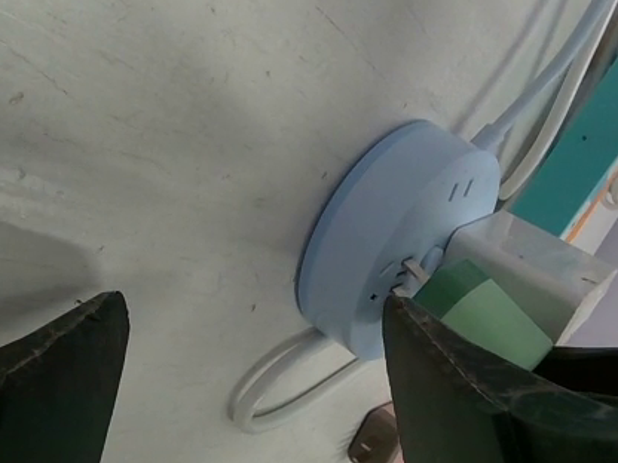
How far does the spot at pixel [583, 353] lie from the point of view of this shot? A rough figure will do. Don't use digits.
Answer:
two hundred eight millimetres
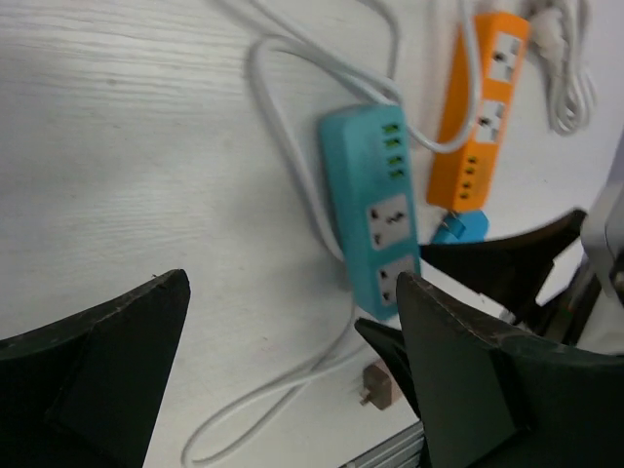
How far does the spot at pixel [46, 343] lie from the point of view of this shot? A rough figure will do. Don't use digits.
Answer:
seventy-six millimetres
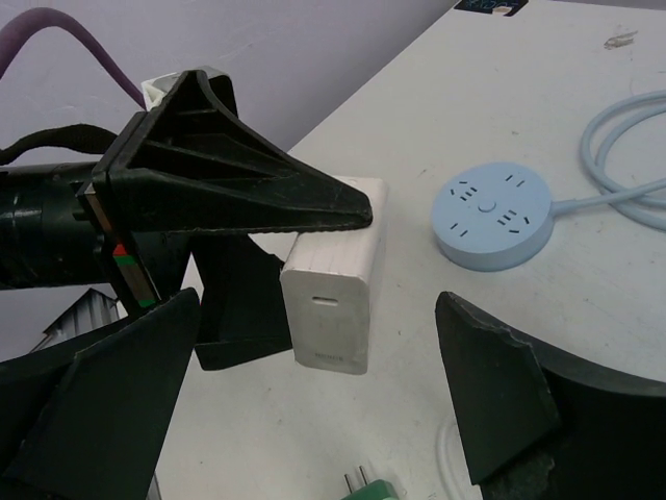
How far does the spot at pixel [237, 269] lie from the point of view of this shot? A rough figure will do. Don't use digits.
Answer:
two hundred four millimetres
